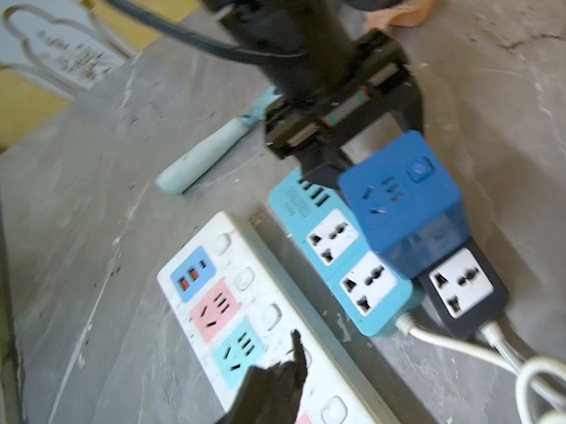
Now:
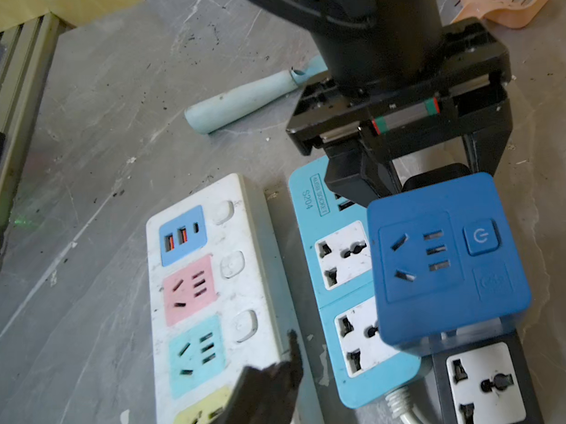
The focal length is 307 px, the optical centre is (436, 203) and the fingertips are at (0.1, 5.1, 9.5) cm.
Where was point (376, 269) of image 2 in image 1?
[357, 216]
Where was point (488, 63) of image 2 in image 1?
[391, 55]
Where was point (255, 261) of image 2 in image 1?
[262, 269]
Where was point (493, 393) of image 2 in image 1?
[467, 283]
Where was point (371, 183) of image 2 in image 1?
[336, 167]
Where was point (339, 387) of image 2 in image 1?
[359, 327]
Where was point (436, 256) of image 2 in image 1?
[393, 191]
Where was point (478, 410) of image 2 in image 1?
[461, 298]
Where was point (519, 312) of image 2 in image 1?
[456, 204]
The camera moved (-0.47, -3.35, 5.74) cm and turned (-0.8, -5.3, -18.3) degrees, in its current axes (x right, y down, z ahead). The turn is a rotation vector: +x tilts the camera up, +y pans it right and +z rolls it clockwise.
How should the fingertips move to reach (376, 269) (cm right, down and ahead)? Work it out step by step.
Match in image 1: (357, 216)
Lens distortion: small
With the camera's turn undone = (357, 216) rotated by (0.8, 5.3, 18.3) degrees = (387, 191)
Shift in y = 191 − 269 = -78 px
Pixels from centre = 191 − 203 = -12 px
Depth = (focal length × move down − pixels from centre × move ahead) / shift = (307 × (-3.35) − (-12) × 5.74) / (-78) = (-1028.45 − (-68.88)) / (-78) = -959.57 / (-78) = 12.3 cm
Right of the camera ≈ -2.4 cm
Down from the camera ≈ 2.4 cm
Offset = (right, down, depth) − fingertips = (-2.4, 2.4, 12.3) − (0.1, 5.1, 9.5) = (-2.5, -2.7, 2.8) cm
Between the fingers? no
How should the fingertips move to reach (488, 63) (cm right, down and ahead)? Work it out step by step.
Match in image 1: (391, 55)
Lens distortion: small, but non-square pixels can throw off triangulation
Depth by eye ≈ 12.9 cm
Right of the camera ≈ 2.1 cm
Down from the camera ≈ -5.5 cm
Offset = (right, down, depth) − fingertips = (2.1, -5.5, 12.9) − (0.1, 5.1, 9.5) = (2.0, -10.6, 3.4) cm
Between the fingers? no
